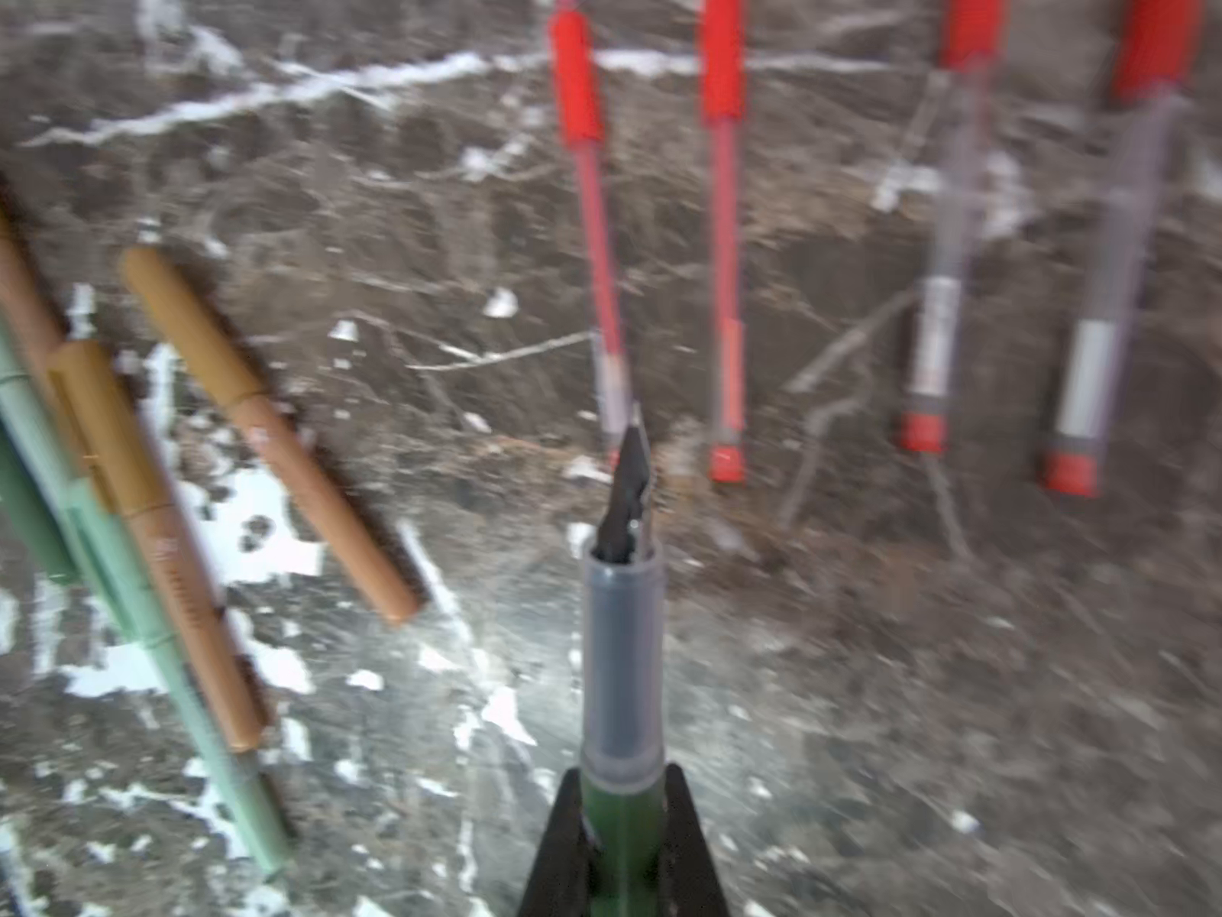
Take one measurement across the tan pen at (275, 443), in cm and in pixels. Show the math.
Actual span ≈ 13.8 cm
Opposite edges: (131, 249), (406, 618)
Span in the image = √((406 - 131)² + (618 - 249)²) = 460 px
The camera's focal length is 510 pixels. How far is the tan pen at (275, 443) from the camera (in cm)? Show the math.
Distance = focal length × actual span / span in the image = 510 × 13.8 / 460 = 15.3 cm
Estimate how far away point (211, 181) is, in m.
0.166
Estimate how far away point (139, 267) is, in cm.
16.0
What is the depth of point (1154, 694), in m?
0.125
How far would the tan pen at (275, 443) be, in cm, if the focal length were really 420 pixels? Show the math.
Distance = focal length × actual span / span in the image = 420 × 13.8 / 460 = 12.6 cm
